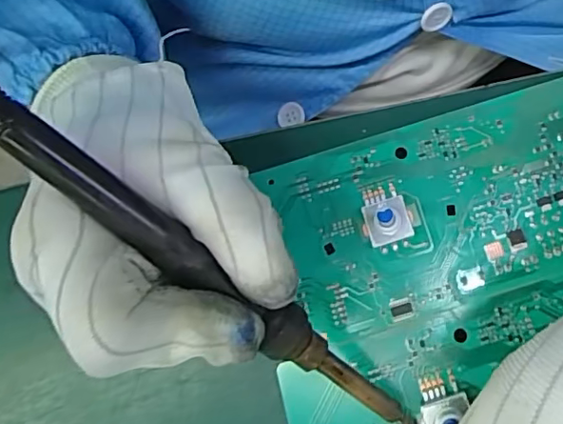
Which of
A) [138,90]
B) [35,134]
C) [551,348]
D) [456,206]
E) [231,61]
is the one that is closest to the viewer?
[551,348]

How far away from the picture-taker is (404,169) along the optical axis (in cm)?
24.0

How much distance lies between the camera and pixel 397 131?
0.242 metres

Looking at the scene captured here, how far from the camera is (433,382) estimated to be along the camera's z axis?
228 mm

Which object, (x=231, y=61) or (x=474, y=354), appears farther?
(x=231, y=61)

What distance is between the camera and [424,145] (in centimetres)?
23.8

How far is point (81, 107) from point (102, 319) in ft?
0.275

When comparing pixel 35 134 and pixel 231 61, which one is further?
pixel 231 61

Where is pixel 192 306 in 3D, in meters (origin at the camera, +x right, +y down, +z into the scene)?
(-0.025, 0.027, 0.176)

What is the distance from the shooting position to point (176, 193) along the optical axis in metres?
0.184

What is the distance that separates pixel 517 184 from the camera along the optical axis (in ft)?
0.746

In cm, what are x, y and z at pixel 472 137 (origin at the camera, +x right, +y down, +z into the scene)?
(8.6, -3.3, 23.4)

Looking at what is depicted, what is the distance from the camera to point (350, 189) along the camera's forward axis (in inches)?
9.63

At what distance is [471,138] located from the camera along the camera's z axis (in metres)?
0.234

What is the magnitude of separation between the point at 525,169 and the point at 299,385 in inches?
5.25

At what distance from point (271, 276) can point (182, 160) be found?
49 mm

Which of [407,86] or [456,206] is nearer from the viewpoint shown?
[456,206]

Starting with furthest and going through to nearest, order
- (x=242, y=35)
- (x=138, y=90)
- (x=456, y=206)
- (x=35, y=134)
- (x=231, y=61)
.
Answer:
(x=231, y=61) → (x=242, y=35) → (x=456, y=206) → (x=138, y=90) → (x=35, y=134)

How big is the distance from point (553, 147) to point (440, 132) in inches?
2.01

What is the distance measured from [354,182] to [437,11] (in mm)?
122

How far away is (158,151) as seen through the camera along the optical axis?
0.616 feet

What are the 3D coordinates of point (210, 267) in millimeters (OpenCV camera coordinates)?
(-21, 17, 183)

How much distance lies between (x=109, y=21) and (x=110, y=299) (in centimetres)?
14.8
